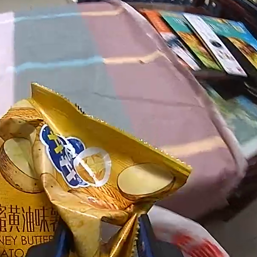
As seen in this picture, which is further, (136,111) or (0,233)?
(136,111)

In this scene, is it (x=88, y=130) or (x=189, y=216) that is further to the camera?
(x=189, y=216)

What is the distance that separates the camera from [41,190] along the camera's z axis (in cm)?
11.0

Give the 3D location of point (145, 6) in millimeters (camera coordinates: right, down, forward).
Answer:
(49, -324, 639)

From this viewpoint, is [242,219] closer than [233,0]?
No

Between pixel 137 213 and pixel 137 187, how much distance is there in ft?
0.044

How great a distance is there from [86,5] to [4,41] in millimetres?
245

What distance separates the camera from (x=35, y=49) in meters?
0.445

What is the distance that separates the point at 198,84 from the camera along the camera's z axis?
40.8cm

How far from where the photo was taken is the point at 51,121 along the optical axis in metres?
0.137

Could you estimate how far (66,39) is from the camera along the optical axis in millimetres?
479

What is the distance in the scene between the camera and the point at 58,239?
0.292ft

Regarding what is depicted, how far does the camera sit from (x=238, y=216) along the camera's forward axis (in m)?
0.795

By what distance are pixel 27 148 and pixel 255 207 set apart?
2.996ft

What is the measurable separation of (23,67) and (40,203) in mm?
354

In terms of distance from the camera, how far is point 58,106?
14.5 cm

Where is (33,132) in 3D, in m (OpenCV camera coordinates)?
(-0.047, 0.002, 0.126)
